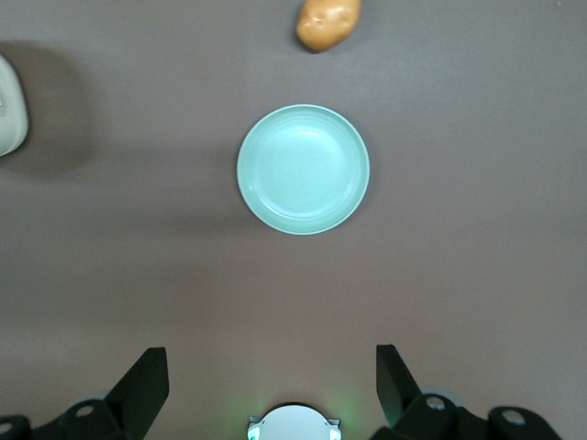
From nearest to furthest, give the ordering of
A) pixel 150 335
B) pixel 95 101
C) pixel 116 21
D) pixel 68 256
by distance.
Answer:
pixel 116 21 → pixel 95 101 → pixel 68 256 → pixel 150 335

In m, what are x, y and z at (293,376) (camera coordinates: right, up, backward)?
(-0.009, -0.292, -0.659)

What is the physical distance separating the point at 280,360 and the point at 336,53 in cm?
52.4

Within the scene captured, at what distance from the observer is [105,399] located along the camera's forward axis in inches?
4.19

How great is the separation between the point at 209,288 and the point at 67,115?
344 mm

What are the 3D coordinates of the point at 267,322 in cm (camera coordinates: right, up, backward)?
(-5.3, -18.0, -62.4)

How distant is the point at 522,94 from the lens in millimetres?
508

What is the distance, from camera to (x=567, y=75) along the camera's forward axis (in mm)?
500

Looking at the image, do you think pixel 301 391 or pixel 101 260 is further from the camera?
pixel 301 391

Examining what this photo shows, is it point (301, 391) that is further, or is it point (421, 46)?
point (301, 391)

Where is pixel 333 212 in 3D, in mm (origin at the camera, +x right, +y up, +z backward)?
(56, 13, -551)

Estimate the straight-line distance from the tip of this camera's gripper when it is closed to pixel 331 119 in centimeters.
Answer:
41.0

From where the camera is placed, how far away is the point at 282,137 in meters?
0.521

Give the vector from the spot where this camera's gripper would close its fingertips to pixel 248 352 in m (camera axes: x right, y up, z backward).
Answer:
(-0.081, -0.188, -0.488)

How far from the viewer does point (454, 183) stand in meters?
0.548

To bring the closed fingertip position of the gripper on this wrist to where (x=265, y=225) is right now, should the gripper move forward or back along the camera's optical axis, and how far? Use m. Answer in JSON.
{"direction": "forward", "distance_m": 0.416}

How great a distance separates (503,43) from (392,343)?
504mm

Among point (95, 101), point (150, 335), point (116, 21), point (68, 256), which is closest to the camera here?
point (116, 21)

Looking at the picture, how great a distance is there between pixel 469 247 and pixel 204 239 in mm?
436

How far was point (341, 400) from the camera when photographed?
673 mm

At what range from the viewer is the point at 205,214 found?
0.566 meters

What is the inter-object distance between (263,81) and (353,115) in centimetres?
13.9

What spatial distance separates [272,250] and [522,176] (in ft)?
1.343

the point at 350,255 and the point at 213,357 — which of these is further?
the point at 213,357

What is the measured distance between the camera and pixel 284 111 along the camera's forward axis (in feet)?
1.665

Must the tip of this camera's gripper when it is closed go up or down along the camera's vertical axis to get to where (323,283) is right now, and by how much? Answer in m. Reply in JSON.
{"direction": "down", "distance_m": 0.054}

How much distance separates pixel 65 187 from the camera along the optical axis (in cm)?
55.4
